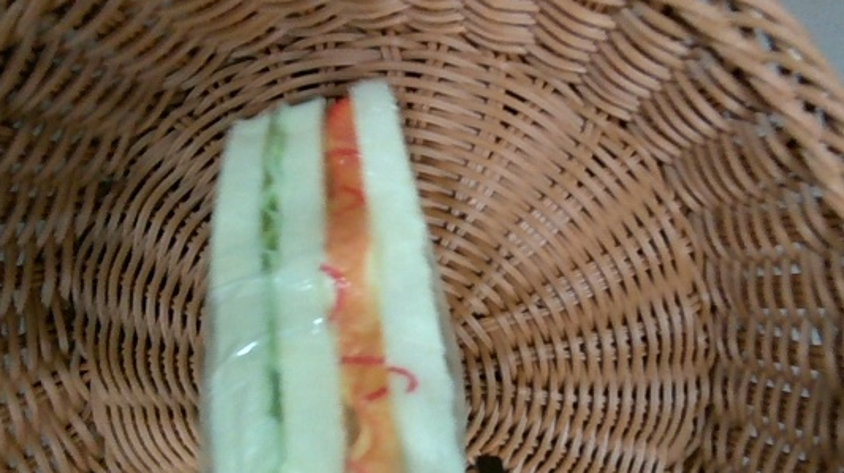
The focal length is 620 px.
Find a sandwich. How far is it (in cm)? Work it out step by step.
Location: (336, 380)
Edge pixels: (206, 348), (453, 348)
Size in the image = 453 - 206 = 247 px
Actual size ≈ 5.7 cm
Depth = focal length · actual size / size in the image = 620 · 5.7 / 247 = 14.3 cm
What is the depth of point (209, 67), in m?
0.183
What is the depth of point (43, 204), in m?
0.186
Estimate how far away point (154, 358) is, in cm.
20.6
